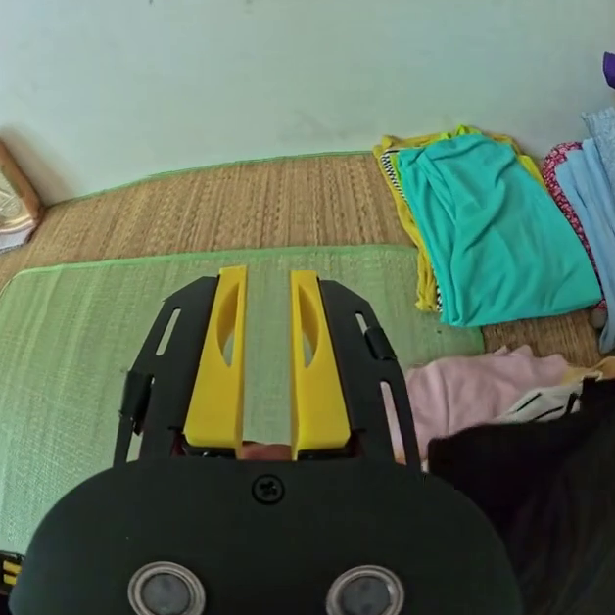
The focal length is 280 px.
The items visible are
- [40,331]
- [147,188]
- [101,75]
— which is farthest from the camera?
[147,188]

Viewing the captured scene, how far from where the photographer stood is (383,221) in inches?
20.38

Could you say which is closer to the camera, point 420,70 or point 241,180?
point 420,70

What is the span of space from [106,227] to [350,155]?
680 millimetres

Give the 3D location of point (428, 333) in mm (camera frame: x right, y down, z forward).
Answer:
(191, 43, 419)

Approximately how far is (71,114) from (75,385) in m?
0.69

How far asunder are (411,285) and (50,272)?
91.5 centimetres

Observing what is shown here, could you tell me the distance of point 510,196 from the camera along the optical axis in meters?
0.42

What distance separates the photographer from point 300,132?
57.2cm

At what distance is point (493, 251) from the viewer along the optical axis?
0.40 m

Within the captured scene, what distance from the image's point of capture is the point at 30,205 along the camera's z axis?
61.5cm

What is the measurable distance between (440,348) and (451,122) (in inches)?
20.36

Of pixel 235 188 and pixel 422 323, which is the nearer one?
pixel 422 323

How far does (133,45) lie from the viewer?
33.5 cm

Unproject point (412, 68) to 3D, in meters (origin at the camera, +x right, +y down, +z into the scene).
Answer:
(0.237, -0.479, 0.418)

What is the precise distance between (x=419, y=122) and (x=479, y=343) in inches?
19.47

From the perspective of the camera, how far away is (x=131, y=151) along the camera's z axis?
1.899 ft

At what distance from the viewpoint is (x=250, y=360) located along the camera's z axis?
42.5cm

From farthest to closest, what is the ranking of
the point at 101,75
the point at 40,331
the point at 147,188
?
the point at 147,188
the point at 40,331
the point at 101,75

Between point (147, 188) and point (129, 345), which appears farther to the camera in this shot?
point (147, 188)

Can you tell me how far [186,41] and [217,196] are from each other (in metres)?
0.36

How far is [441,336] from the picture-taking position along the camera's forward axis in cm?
41.5

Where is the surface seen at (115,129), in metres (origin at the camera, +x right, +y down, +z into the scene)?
(-0.495, -0.458, 0.511)
